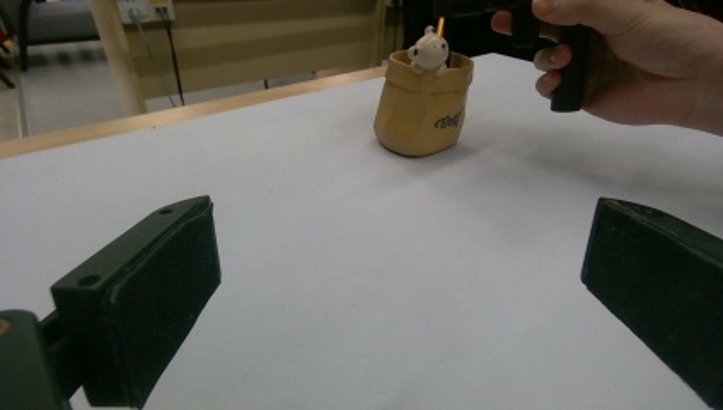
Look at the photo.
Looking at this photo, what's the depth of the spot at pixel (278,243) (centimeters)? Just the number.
23.4
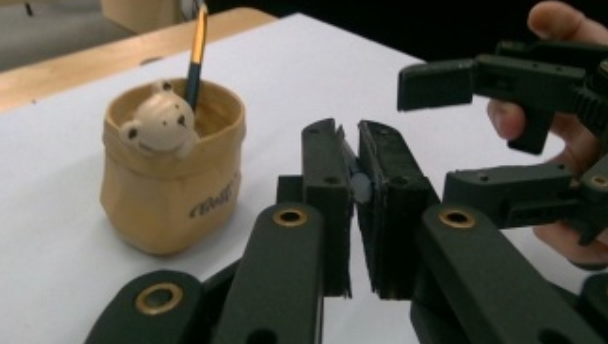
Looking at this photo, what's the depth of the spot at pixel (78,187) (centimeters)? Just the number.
27.6
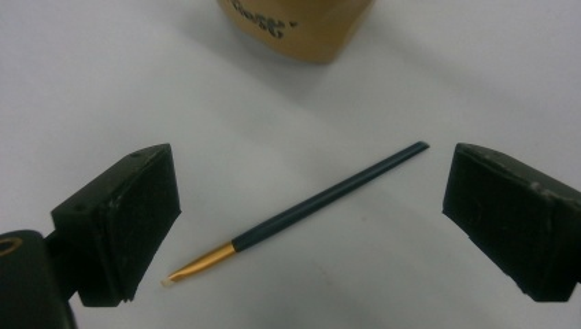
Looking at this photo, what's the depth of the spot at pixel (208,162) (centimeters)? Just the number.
15.8
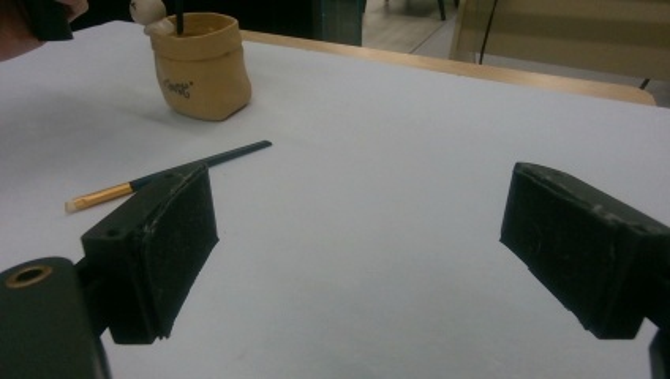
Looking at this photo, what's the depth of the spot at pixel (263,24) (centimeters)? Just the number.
144.2
